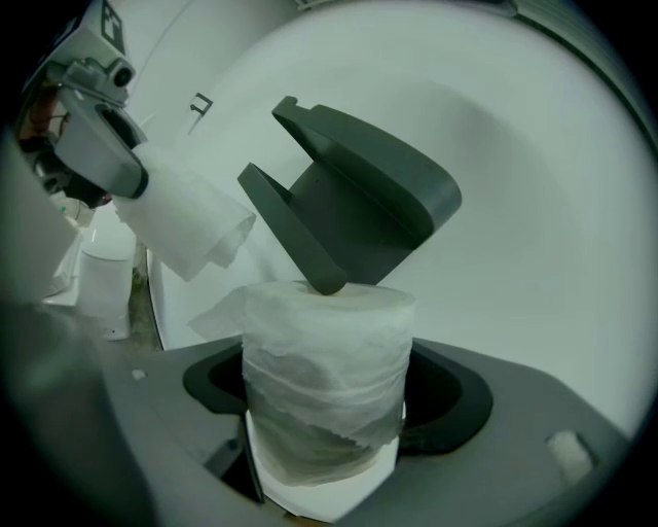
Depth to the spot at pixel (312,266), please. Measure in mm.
94 mm
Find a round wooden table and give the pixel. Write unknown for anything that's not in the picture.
unknown
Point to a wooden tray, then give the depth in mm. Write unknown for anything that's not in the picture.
unknown
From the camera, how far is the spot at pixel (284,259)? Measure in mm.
196 mm
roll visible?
yes
